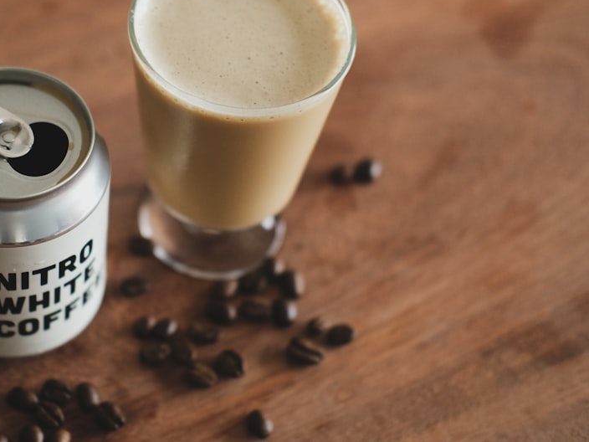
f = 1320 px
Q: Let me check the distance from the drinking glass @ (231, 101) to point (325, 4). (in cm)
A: Roughly 5.7 cm in a straight line.
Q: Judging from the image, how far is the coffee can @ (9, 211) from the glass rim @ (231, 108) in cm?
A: Around 8.3 cm.
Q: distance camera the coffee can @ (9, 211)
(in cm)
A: 42.1 cm.
